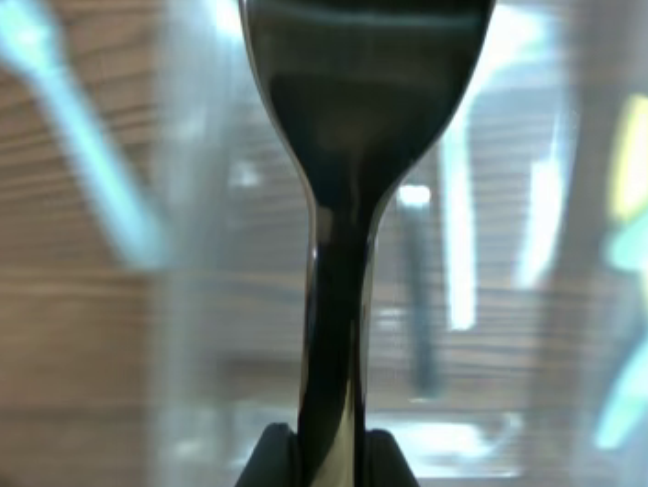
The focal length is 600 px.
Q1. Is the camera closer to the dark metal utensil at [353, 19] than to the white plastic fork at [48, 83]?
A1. Yes

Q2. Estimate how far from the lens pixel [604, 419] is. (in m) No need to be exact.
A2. 0.32

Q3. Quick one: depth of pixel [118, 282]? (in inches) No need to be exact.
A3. 12

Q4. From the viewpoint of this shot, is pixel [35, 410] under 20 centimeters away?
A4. No

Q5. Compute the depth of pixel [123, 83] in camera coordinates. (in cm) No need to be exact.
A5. 28

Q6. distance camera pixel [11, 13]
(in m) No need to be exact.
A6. 0.27

